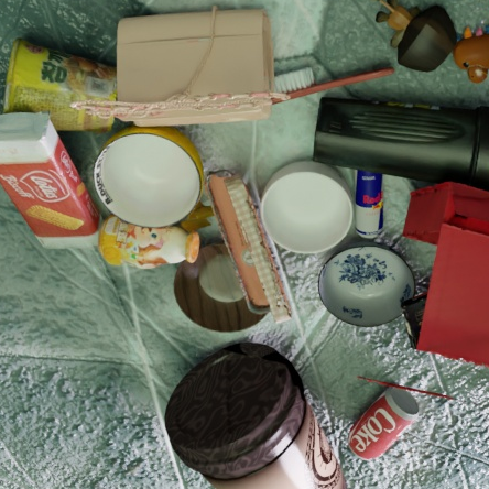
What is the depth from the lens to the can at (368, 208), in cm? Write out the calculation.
Edge pixels: (368, 171), (368, 238)
Physical size across the view ≈ 7.6 cm
Size in pixels = 238 - 171 = 67 px
Focal length ≈ 1010 px
Distance from the camera = focal length * physical size / size in pixels = 1010 * 7.6 / 67 = 114.6 cm
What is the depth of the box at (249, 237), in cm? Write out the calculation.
Edge pixels: (221, 171), (278, 321)
Physical size across the view ≈ 18.0 cm
Size in pixels = sqrt((278 - 221)^2 + (321 - 171)^2) = 160 px
Distance from the camera = focal length * physical size / size in pixels = 1010 * 18.0 / 160 = 113.6 cm
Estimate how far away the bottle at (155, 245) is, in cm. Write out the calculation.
Edge pixels: (98, 238), (198, 254)
Physical size across the view ≈ 11.6 cm
Size in pixels = sqrt((198 - 98)^2 + (254 - 238)^2) = 101 px
Distance from the camera = focal length * physical size / size in pixels = 1010 * 11.6 / 101 = 116.0 cm
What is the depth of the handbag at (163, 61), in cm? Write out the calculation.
Edge pixels: (73, 108), (279, 94)
Physical size across the view ≈ 20.0 cm
Size in pixels = sqrt((279 - 73)^2 + (108 - 94)^2) = 206 px
Distance from the camera = focal length * physical size / size in pixels = 1010 * 20.0 / 206 = 98.1 cm
